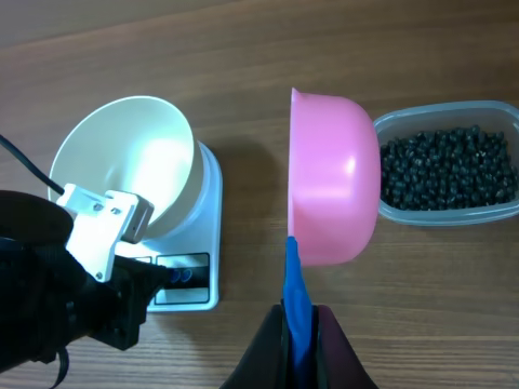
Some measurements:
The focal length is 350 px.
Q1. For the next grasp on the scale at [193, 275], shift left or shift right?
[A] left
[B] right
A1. A

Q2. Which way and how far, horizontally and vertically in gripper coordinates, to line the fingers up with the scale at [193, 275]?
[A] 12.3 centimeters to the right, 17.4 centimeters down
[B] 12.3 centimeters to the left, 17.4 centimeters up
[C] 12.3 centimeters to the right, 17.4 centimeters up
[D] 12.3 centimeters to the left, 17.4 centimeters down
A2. D

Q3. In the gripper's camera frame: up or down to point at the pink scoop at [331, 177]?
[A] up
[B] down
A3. A

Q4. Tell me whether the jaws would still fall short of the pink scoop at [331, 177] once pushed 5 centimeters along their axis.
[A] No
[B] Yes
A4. A

